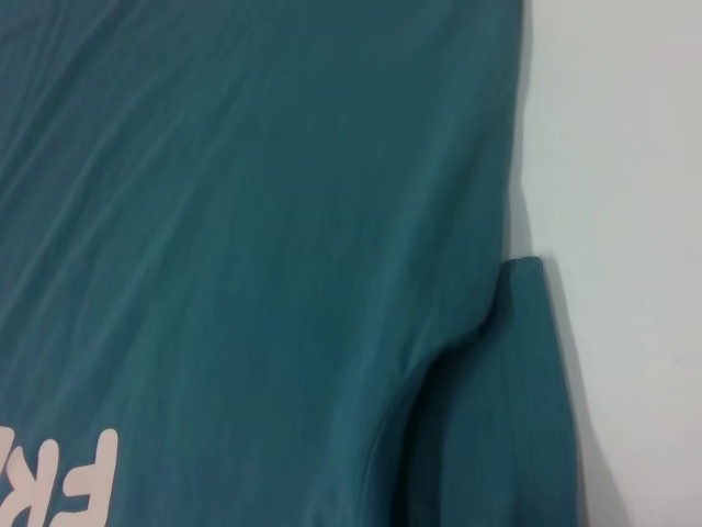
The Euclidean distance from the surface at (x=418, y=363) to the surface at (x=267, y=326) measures 78 millimeters.
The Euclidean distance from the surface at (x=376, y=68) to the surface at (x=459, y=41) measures 42 millimeters.
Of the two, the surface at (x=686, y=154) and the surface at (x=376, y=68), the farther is the surface at (x=376, y=68).
